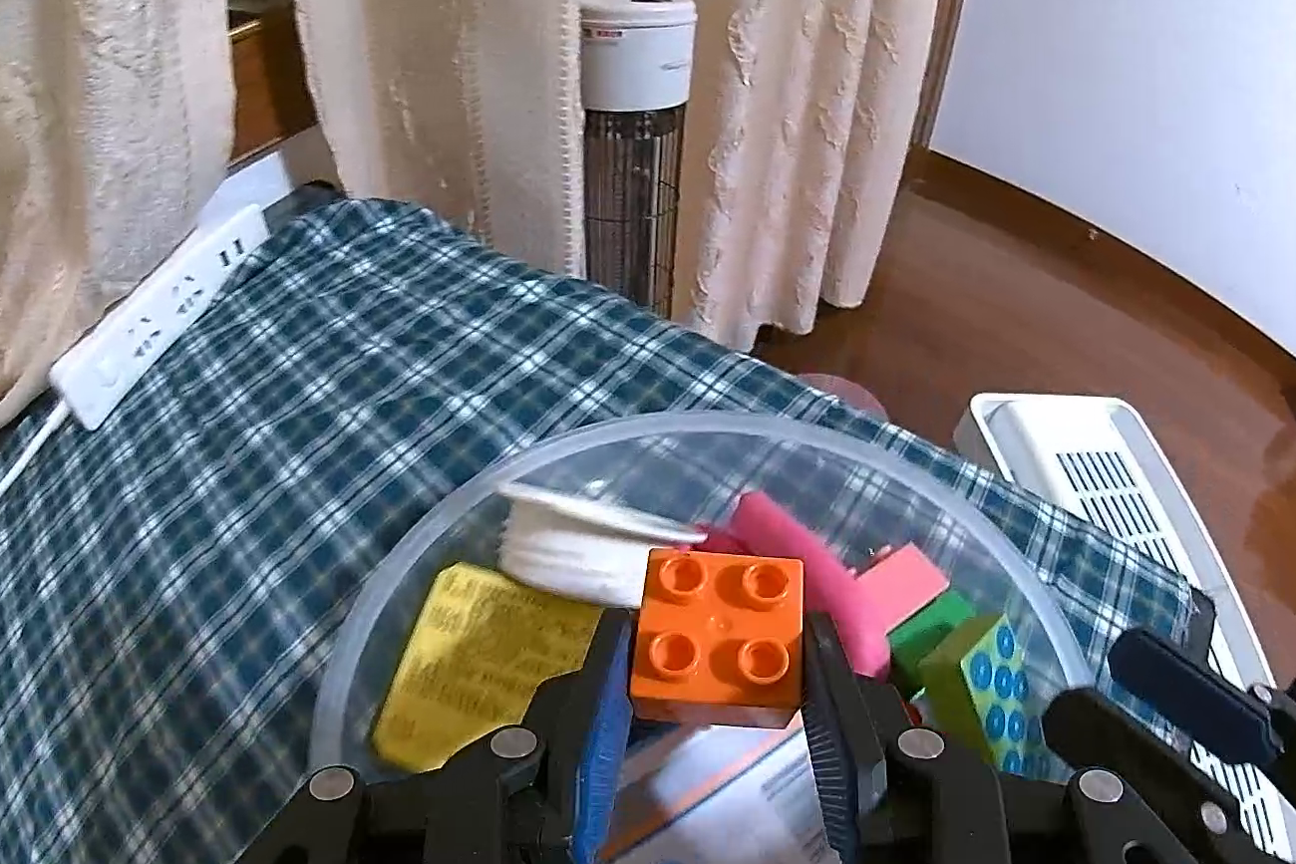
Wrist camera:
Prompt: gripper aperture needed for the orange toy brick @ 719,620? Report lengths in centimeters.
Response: 3.0cm wide.

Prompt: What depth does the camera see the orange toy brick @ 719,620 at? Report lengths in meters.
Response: The depth is 0.112m.

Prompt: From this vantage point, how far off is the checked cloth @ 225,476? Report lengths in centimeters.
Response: I'd estimate 21.4cm.

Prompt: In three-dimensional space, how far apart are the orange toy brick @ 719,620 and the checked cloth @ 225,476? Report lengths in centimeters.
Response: Looks like 24.5cm.

